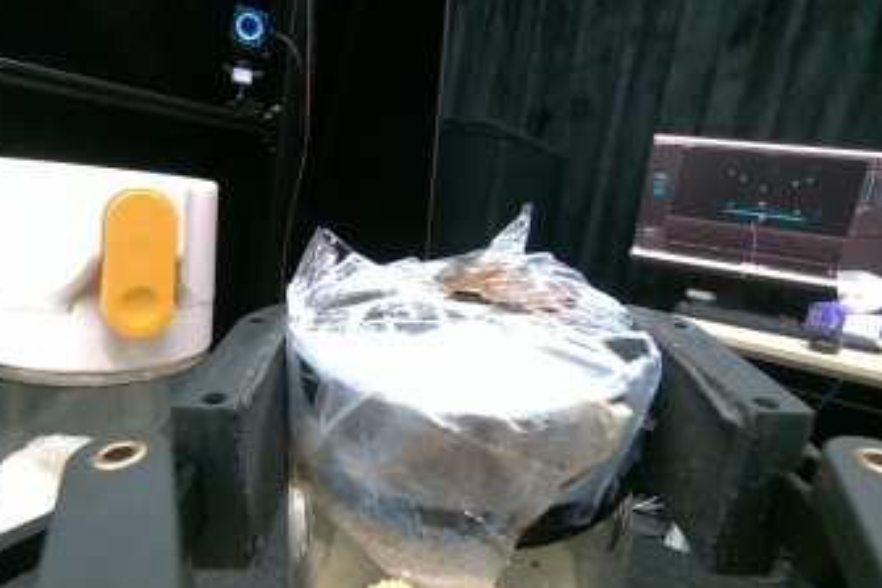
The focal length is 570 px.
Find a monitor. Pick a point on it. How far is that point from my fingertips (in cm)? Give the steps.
Where the fingertips would meet: pixel (456, 348), depth ≈ 11.2 cm
Monitor: pixel (770, 211), depth ≈ 148.4 cm
Forward = object depth − fingertip depth = 148.4 − 11.2 = 137.2 cm
Right of the fingertips ≈ 93.6 cm
Down from the fingertips ≈ -25.7 cm
Straight-line distance = √(forward² + right² + down²) = √(137.2² + 93.6² + (-25.7)²) = 168.1 cm
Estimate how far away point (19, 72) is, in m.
0.916
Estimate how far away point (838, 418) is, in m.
1.518
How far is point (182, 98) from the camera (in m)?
1.224
